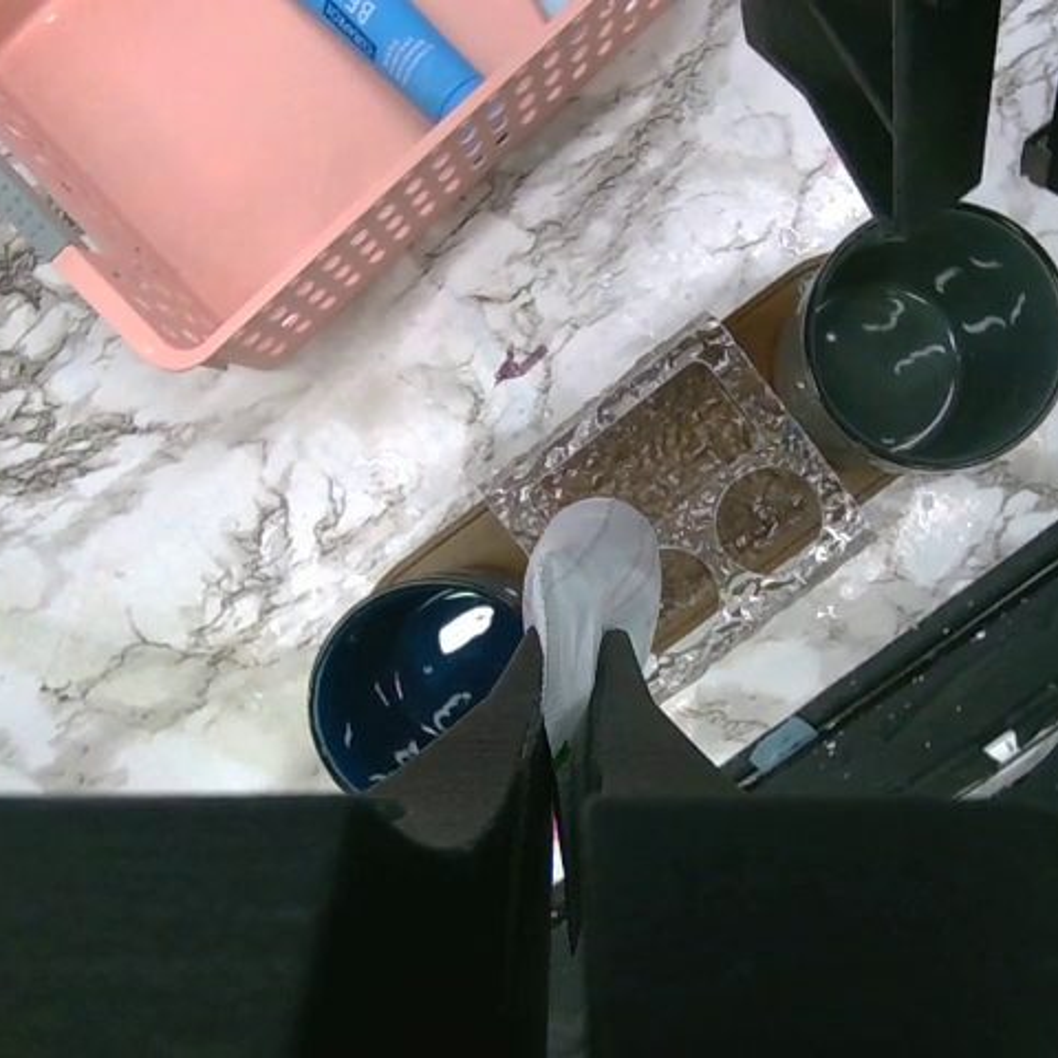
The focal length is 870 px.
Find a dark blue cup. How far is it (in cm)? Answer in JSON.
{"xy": [422, 651], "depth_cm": 37.3}
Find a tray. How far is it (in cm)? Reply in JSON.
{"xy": [210, 166], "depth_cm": 39.1}
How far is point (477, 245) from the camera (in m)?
0.397
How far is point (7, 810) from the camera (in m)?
0.034
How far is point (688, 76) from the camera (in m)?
0.394
